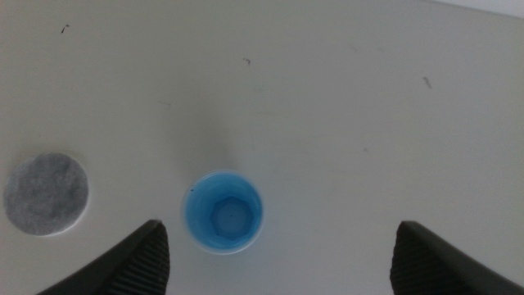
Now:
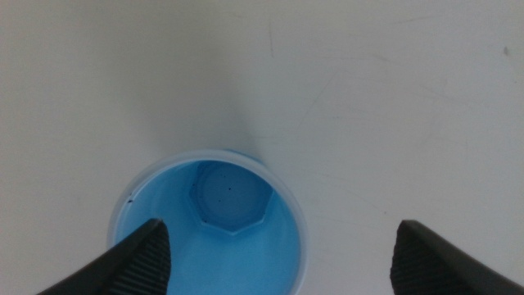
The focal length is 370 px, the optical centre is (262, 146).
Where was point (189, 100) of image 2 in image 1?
[214, 169]
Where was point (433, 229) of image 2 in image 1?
[341, 241]
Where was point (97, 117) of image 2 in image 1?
[167, 177]
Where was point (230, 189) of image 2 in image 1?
[231, 216]
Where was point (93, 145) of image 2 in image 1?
[162, 191]
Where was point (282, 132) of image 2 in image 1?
[260, 187]
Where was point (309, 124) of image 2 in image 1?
[273, 183]
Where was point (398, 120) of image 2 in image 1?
[317, 182]
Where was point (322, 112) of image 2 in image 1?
[280, 178]
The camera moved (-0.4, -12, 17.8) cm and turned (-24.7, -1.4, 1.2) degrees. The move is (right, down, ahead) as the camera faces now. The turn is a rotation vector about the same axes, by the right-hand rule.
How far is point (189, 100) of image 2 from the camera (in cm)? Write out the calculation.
Match in image 1: (214, 169)
Lens distortion: small
With the camera's turn undone = (214, 169) rotated by (24.7, 1.4, -1.2) degrees = (219, 4)
Shift in y = 4 - 100 = -96 px
Pixels from centre = 4 - 146 = -142 px
Depth = (focal length * move down - pixels from centre * move ahead) / shift = (370 * (-12) - (-142) * 17.8) / (-96) = (-4440 - (-2527.6)) / (-96) = -1912.4 / (-96) = 19.9 cm
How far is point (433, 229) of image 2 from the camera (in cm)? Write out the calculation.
Match in image 1: (341, 241)
Lens distortion: small
With the camera's turn undone = (341, 241) rotated by (24.7, 1.4, -1.2) degrees = (350, 77)
Shift in y = 77 - 229 = -152 px
Pixels from centre = 77 - 146 = -69 px
Depth = (focal length * move down - pixels from centre * move ahead) / shift = (370 * (-12) - (-69) * 17.8) / (-152) = (-4440 - (-1228.2)) / (-152) = -3211.8 / (-152) = 21.1 cm
